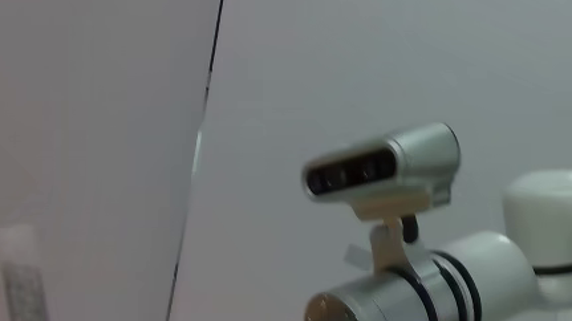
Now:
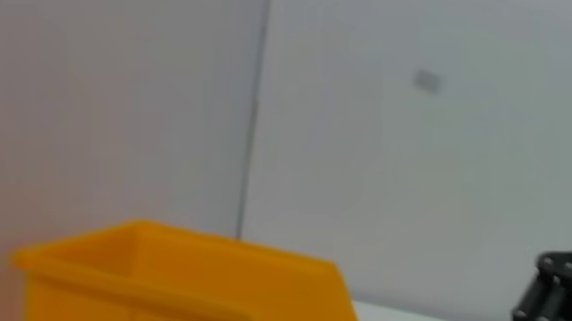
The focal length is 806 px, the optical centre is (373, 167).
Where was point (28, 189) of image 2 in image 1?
out of view
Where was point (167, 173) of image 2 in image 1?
out of view
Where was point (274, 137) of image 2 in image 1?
[192, 320]
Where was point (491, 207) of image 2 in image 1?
out of view
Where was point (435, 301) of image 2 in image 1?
out of view
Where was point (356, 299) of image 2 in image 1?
out of view
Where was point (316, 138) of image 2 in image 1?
out of view
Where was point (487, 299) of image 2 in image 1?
out of view
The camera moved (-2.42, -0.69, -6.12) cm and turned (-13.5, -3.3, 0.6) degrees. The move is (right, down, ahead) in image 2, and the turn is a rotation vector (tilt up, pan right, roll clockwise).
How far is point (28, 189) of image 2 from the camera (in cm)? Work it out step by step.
Same point in image 1: out of view, so can't triangulate
Estimated depth ≈ 61.0 cm
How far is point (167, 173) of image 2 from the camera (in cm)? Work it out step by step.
Same point in image 1: out of view, so can't triangulate
Estimated depth ≈ 79.1 cm
